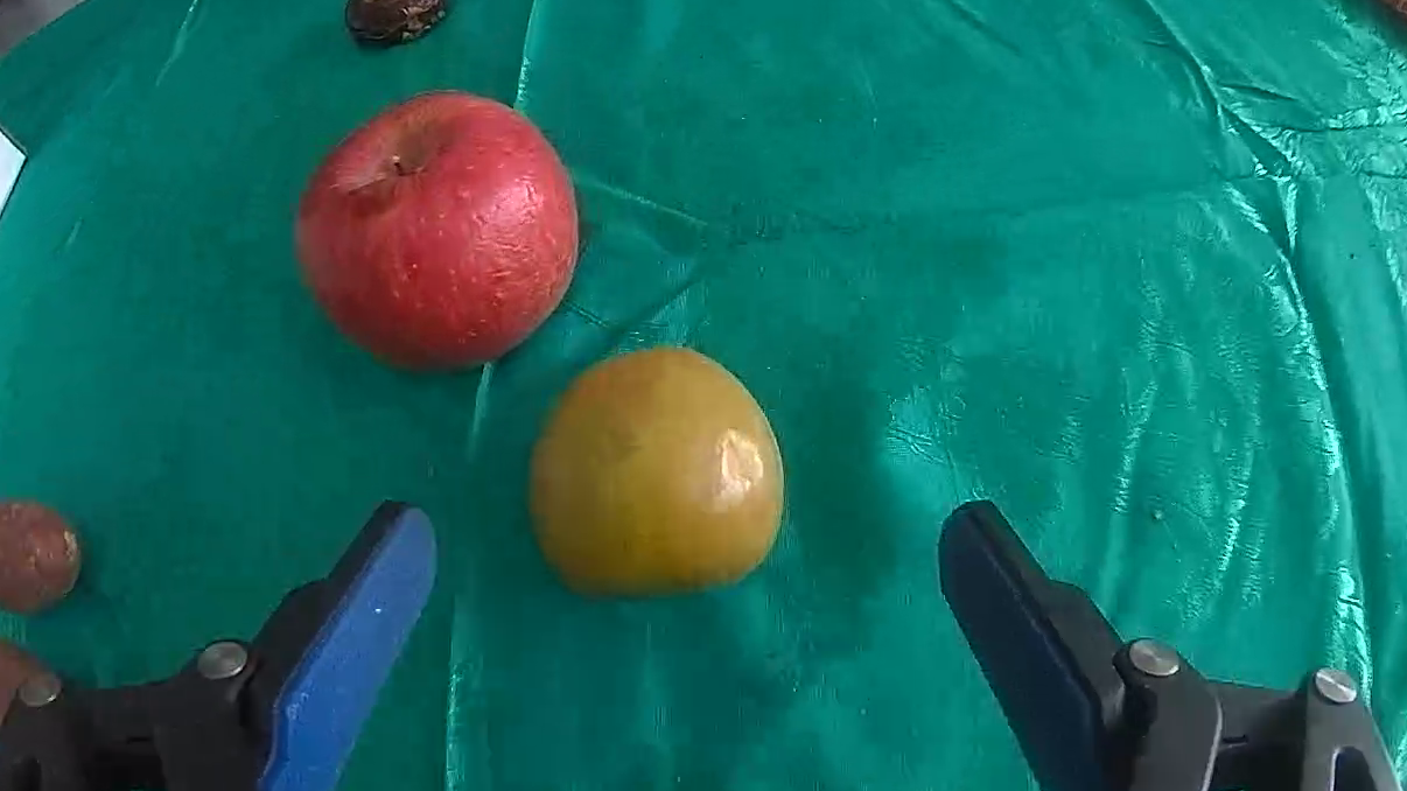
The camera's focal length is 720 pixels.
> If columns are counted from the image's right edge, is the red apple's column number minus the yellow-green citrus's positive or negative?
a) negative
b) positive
b)
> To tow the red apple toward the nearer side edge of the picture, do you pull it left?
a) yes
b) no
a)
